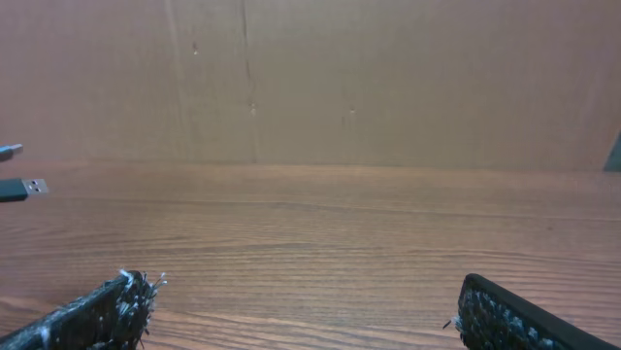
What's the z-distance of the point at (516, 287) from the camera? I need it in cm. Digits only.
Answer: 33.2
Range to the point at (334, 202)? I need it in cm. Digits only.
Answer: 50.1
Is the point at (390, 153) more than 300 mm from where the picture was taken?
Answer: Yep
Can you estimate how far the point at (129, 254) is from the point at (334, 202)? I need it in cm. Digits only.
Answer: 29.4
